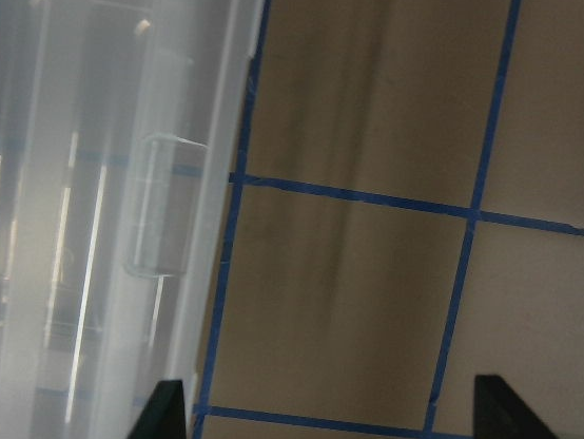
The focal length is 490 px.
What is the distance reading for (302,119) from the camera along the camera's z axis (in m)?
0.471

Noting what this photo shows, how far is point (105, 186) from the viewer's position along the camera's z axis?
459 millimetres

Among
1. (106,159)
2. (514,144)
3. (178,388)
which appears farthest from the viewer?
(514,144)

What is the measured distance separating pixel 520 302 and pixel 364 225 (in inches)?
7.24

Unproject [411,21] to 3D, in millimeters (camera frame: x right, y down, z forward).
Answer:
(114, -188, 465)

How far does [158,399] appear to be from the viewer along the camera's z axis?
0.134 meters

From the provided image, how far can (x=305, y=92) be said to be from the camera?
467 mm

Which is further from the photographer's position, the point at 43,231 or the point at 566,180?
the point at 566,180

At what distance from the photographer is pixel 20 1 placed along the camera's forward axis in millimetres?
433

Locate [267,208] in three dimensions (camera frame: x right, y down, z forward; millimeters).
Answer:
(-24, -11, 480)

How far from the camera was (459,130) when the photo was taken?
0.482 metres

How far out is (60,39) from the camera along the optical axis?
439mm

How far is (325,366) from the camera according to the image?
0.507 m

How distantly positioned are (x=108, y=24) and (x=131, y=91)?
0.202ft

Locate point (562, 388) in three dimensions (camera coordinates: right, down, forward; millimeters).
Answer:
(289, 181, 525)

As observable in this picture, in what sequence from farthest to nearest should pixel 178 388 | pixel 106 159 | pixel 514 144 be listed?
pixel 514 144 → pixel 106 159 → pixel 178 388

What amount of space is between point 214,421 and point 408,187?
1.017 ft

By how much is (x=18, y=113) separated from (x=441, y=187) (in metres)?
0.406

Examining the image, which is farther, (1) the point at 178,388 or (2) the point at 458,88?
(2) the point at 458,88

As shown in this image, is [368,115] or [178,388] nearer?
[178,388]

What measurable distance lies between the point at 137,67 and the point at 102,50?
1.34 inches

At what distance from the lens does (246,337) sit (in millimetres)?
497

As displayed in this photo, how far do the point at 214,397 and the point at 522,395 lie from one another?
325 mm
